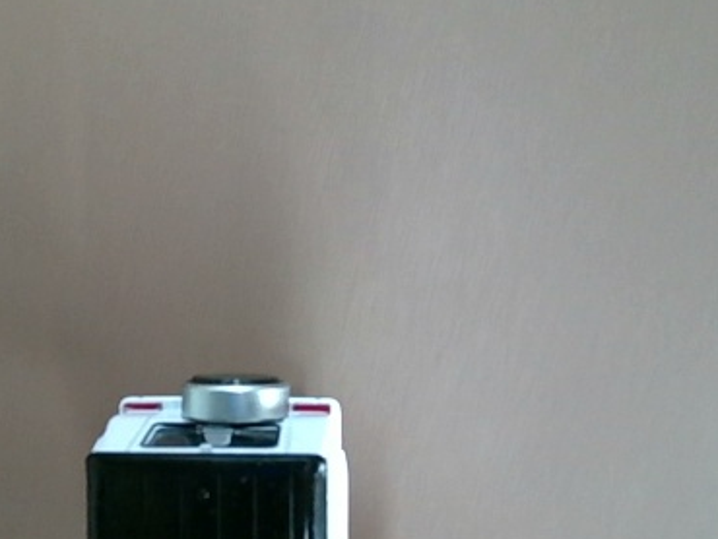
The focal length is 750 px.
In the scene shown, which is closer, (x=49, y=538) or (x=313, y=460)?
(x=313, y=460)

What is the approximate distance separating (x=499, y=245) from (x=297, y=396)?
0.06 metres

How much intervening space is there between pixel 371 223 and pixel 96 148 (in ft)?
0.24

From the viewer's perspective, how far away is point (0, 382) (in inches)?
7.11

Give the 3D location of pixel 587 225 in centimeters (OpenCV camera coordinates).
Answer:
(5.7, -1.1, 19.8)

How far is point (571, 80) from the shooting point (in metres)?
0.20

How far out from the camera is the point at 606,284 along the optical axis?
19.8cm

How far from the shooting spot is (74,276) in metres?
0.18

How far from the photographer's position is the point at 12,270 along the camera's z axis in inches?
7.18

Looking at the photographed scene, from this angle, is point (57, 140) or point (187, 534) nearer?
point (187, 534)

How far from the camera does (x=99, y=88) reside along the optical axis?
187 millimetres

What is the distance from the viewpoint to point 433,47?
0.20m

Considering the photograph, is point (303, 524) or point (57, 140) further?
point (57, 140)

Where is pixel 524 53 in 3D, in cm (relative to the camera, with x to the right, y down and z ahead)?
(4.1, -5.4, 19.9)

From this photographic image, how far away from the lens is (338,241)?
0.628 feet

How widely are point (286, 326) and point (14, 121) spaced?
0.284ft

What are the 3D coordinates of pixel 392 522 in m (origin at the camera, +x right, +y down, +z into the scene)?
(0.009, 0.064, 0.189)

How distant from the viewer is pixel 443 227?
19.4 cm

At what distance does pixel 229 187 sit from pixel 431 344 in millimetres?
64

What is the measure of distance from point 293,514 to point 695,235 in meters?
0.13

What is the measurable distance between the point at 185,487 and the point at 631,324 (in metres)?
0.13
